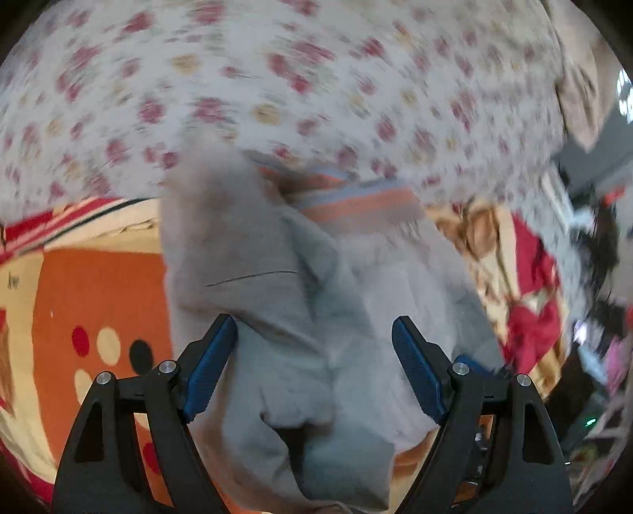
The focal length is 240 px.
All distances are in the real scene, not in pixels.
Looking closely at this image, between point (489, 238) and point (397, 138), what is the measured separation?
255 millimetres

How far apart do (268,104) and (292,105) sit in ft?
0.078

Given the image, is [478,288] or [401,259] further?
[478,288]

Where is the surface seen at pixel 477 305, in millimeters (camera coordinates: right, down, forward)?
(195, 55, 239)

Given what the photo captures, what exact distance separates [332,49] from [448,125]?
0.186m

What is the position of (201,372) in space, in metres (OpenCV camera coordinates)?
(-0.040, 0.040, 0.074)

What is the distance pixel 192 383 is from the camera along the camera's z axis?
0.216 feet

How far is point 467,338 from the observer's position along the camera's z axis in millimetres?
237

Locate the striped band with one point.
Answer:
(356, 206)

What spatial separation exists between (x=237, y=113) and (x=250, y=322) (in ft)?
0.612

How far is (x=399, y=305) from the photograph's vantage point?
22.3cm

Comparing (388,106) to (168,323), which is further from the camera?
(388,106)

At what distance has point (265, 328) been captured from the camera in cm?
12.9

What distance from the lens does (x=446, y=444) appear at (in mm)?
40

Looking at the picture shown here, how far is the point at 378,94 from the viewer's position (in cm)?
21.9

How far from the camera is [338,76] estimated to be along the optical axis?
0.649 feet

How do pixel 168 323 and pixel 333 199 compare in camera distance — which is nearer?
pixel 168 323

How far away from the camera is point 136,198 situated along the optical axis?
0.212 m

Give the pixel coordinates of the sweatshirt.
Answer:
[356,316]
